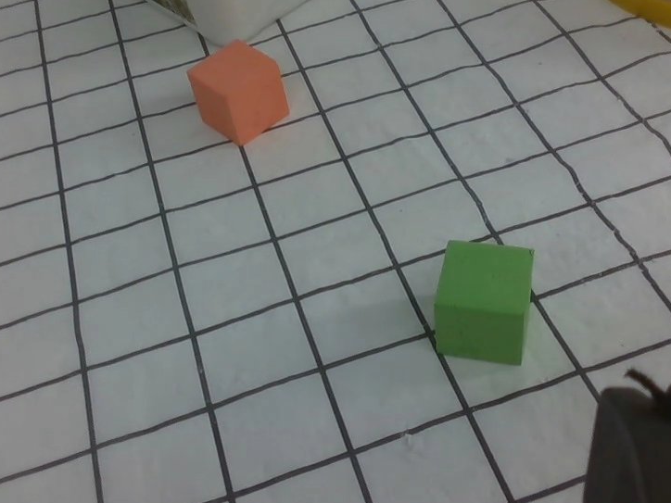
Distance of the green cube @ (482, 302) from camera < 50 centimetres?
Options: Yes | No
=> Yes
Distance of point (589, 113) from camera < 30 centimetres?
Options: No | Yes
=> No
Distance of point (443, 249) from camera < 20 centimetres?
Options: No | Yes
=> No
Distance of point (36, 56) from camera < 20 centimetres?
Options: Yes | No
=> No
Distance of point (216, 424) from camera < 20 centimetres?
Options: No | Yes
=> No
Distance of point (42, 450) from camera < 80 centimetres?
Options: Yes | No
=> Yes
